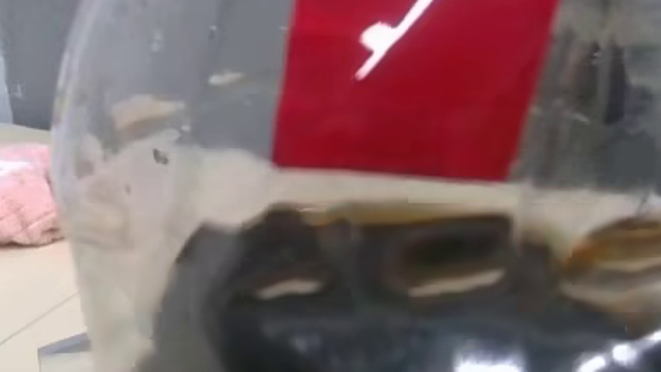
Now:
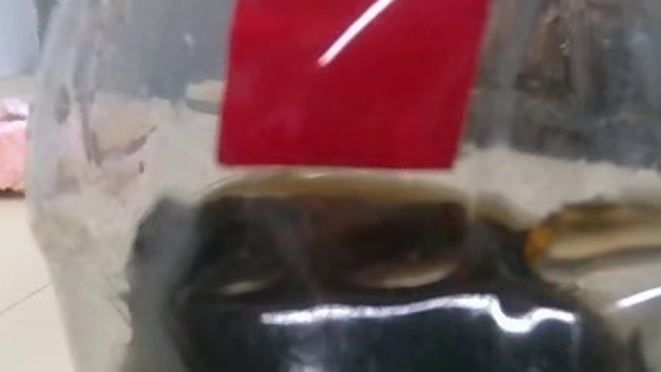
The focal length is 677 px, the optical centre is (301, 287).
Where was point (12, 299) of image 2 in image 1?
out of view
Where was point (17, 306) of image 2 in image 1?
out of view
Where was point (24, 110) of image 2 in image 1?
out of view
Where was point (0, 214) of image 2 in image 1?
out of view
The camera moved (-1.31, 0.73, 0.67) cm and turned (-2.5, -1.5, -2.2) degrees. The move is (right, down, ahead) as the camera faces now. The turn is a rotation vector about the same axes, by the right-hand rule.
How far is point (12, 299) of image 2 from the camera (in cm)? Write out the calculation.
In image 1: out of view, so can't triangulate
Depth ≈ 34.3 cm
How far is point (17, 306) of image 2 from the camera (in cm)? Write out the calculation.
In image 1: out of view, so can't triangulate
Depth ≈ 33.6 cm
